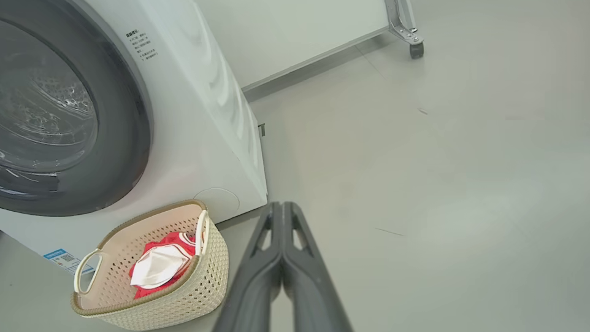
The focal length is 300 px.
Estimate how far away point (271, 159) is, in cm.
89.1
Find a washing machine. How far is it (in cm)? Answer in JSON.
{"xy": [61, 100], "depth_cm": 51.5}
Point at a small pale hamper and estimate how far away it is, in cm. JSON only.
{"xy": [192, 296], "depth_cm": 54.2}
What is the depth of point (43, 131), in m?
0.558
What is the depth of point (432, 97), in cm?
80.5
